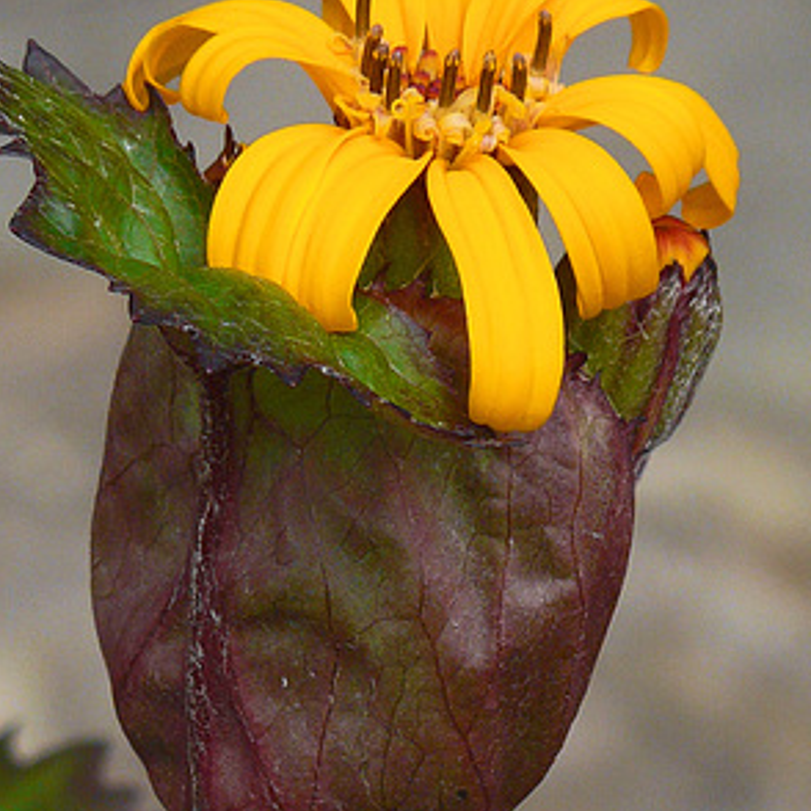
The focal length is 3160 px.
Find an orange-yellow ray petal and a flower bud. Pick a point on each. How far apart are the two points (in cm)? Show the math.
Orange-yellow ray petal: pixel (500, 293), depth ≈ 29.1 cm
Flower bud: pixel (348, 613), depth ≈ 30.2 cm
Offset across the image ≈ 3.3 cm
Depth offset = 30.2 - 29.1 = 1.1 cm
Total distance = √(offset across the image² + depth offset²) = √(3.3² + 1.1²) = 3.5 cm
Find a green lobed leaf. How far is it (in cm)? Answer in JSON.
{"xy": [161, 238], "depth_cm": 31.0}
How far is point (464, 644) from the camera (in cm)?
30.2
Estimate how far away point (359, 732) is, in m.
0.305
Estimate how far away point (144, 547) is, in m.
0.317
